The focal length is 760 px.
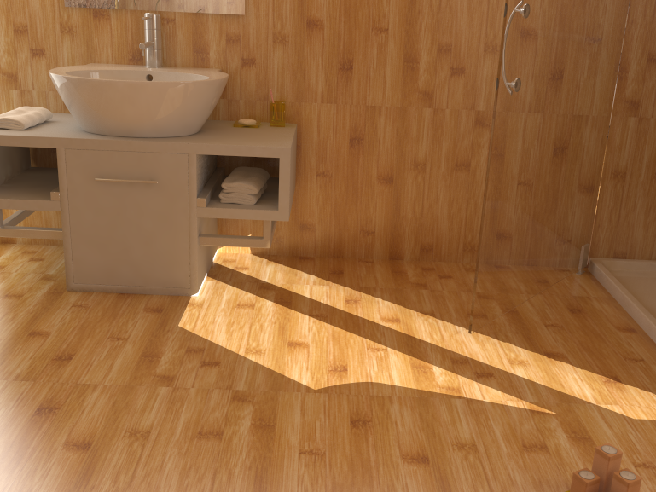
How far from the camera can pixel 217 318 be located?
261 cm

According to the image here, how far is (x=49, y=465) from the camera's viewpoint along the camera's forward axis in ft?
5.86

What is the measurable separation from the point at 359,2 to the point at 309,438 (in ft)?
5.75

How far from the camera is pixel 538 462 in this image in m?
1.88

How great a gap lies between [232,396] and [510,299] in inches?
43.8

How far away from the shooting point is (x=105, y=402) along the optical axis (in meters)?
2.06

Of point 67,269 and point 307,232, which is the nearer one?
point 67,269

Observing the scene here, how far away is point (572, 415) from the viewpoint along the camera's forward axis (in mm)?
2099

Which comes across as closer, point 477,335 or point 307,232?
point 477,335

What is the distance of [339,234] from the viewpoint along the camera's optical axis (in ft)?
10.6

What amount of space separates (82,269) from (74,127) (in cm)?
53

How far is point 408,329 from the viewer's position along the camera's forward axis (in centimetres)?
259

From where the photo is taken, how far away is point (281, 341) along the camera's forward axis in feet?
8.08

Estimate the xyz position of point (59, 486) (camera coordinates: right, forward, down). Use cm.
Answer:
(-61, 171, 54)

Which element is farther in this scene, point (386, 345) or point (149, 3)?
point (149, 3)

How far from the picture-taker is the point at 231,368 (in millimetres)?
2272

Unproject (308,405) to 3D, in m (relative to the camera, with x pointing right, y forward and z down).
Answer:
(-0.05, 2.09, 0.44)

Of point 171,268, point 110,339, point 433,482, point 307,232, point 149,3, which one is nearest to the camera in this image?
point 433,482

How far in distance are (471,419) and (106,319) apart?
50.0 inches

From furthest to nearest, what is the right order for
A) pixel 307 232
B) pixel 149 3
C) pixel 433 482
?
pixel 307 232, pixel 149 3, pixel 433 482

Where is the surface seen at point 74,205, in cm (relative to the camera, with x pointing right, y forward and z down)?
(-90, 268, -14)

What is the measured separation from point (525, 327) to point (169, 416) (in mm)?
1295

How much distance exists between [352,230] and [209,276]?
648mm
